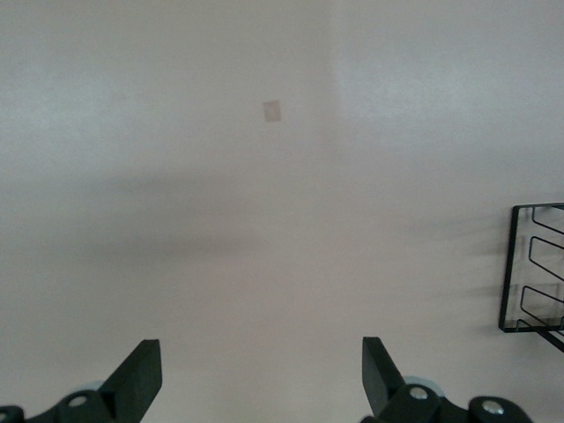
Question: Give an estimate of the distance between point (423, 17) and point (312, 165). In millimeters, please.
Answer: 260 mm

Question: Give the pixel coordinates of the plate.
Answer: I can't find the plate in this picture.

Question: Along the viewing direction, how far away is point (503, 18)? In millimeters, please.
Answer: 483 mm

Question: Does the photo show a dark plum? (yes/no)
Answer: no

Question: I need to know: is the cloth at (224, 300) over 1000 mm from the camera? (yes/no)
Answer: This photo doesn't show any cloth.

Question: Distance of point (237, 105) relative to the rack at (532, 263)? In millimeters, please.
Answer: 552 mm

